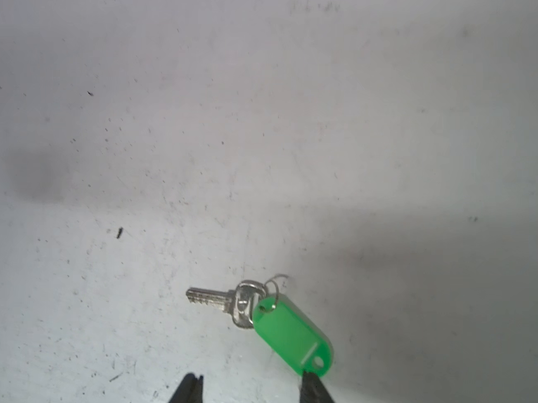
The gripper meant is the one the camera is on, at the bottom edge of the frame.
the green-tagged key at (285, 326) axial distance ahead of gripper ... 54 millimetres.
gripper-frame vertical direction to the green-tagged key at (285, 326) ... Down.
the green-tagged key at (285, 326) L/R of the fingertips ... Right.
